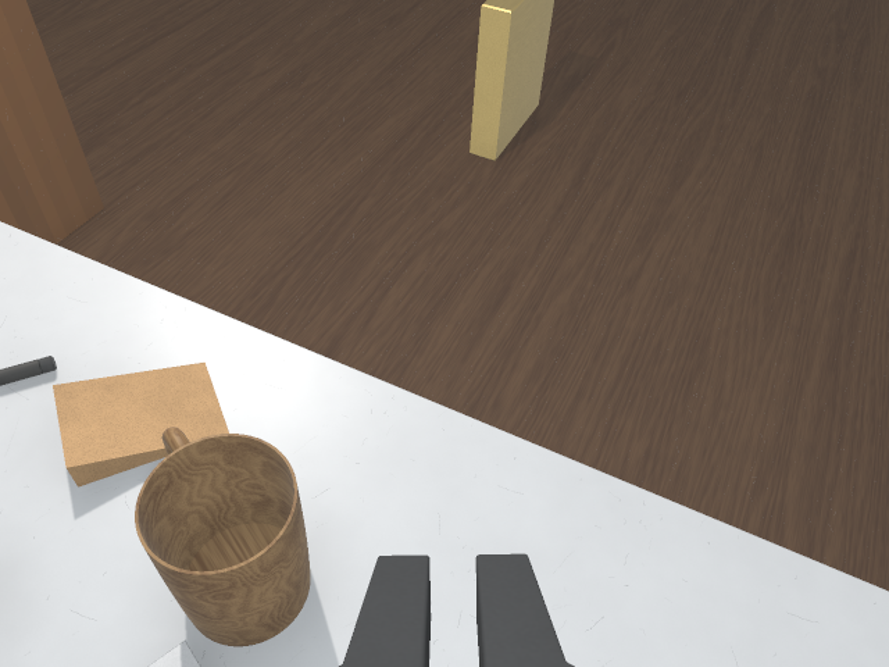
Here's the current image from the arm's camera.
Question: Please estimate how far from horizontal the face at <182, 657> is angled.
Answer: 0 degrees.

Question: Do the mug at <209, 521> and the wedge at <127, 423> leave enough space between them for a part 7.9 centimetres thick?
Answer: Nope.

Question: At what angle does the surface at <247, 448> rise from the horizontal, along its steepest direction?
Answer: 90 degrees.

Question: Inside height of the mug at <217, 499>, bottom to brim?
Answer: 8.5 centimetres.

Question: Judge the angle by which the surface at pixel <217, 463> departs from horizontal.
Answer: 90 degrees.

